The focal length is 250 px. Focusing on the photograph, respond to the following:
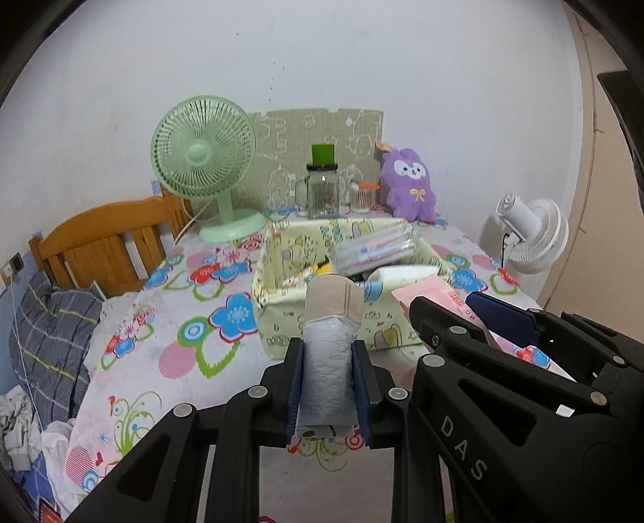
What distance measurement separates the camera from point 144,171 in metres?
0.527

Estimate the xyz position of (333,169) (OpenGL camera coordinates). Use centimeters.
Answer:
(1.8, 24.5, -50.3)

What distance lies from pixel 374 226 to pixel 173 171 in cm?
38.5

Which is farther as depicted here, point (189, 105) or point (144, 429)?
point (189, 105)

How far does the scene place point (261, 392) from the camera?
0.253ft

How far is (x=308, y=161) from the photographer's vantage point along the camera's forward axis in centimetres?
61.0

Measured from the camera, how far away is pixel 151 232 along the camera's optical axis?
0.612 meters

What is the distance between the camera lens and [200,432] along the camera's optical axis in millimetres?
63

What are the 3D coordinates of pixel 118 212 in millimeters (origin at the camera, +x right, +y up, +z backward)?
(-640, 213, -548)

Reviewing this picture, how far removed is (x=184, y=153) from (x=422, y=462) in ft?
1.630

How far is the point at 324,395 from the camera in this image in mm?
98

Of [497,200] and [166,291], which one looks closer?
[166,291]

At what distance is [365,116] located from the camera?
1.803 feet

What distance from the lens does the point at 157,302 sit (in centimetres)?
34.2

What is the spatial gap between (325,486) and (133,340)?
314mm

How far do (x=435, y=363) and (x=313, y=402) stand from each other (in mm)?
55

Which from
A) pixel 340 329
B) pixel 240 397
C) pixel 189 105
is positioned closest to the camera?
pixel 240 397

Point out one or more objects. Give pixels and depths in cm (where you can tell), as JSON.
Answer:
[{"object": "green fan", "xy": [205, 161], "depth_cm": 37.3}, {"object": "beige paper band", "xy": [334, 297]}, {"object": "swab jar", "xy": [361, 197], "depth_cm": 59.8}, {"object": "green lid", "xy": [323, 154], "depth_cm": 48.7}, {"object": "packet", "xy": [428, 291]}, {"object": "clear pack", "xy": [372, 247]}]
